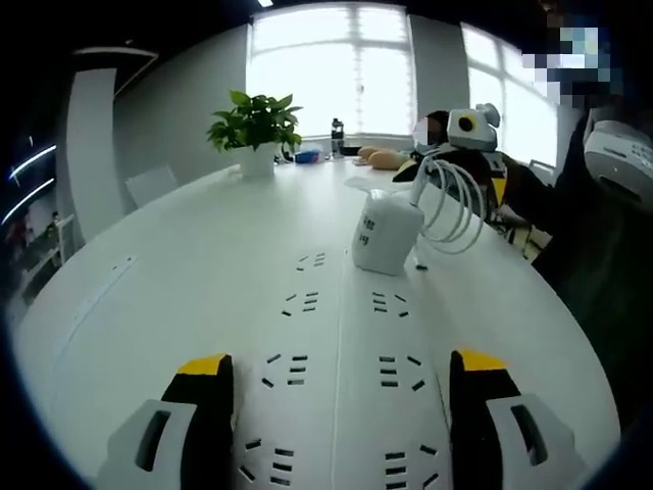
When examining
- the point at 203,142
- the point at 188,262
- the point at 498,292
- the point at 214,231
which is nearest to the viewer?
the point at 498,292

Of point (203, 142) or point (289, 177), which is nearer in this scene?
point (289, 177)

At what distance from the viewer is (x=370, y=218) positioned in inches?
5.08

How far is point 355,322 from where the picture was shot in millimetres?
114

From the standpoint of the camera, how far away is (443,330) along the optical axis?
0.131 m

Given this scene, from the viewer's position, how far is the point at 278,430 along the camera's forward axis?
65 millimetres

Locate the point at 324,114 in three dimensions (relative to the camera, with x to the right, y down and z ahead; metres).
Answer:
(-0.113, -1.454, 1.853)

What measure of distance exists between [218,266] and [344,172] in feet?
1.924

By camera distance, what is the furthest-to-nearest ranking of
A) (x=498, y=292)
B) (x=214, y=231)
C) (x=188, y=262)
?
(x=214, y=231) > (x=188, y=262) > (x=498, y=292)

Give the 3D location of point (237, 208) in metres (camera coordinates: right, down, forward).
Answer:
(-0.198, -0.098, 0.393)

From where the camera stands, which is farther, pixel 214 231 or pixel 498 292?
pixel 214 231

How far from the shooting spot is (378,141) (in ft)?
6.349

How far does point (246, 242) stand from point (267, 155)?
1.980ft

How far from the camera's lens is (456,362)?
0.083 m

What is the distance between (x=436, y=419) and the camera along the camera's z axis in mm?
65

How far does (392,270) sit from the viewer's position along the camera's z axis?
0.472ft

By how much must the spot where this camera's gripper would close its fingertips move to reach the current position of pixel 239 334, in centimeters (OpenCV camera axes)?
(-6.6, 0.4, 1.0)

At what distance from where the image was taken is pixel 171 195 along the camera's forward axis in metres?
0.707

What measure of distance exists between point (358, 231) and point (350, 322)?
0.186 ft

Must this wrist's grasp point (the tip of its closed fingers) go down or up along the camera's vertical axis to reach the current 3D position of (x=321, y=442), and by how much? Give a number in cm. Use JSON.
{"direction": "down", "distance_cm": 2.0}

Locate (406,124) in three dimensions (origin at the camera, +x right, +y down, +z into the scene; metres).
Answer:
(0.738, -1.397, 1.861)

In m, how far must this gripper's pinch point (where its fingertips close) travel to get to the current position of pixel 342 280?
0.042

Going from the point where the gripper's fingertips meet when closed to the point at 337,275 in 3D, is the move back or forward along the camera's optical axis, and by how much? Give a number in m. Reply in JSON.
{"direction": "forward", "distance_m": 0.026}

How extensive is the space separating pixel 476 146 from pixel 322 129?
209.8cm

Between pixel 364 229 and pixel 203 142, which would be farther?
pixel 203 142

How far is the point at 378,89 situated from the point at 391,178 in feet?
6.102

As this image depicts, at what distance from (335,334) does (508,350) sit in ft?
0.408
